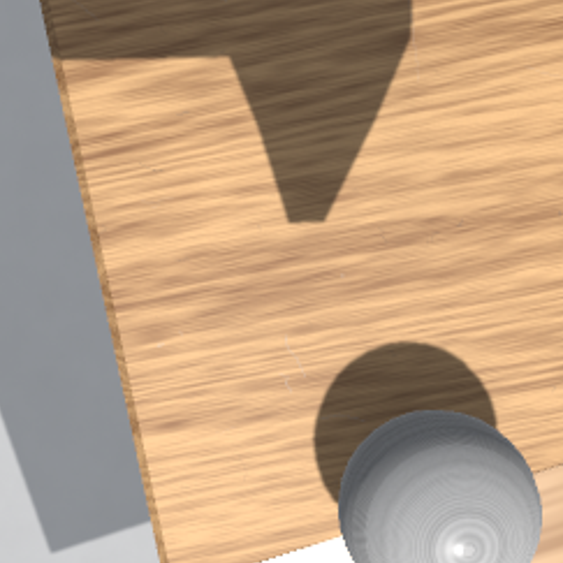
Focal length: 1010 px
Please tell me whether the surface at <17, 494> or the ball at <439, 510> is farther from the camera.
the surface at <17, 494>
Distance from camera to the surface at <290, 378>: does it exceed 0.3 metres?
no
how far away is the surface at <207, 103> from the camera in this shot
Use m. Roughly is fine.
approximately 0.21 metres
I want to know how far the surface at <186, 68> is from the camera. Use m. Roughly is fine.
approximately 0.21 metres
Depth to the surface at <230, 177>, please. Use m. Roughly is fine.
approximately 0.21 metres
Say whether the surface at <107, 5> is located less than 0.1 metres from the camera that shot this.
no
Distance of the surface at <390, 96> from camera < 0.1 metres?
no
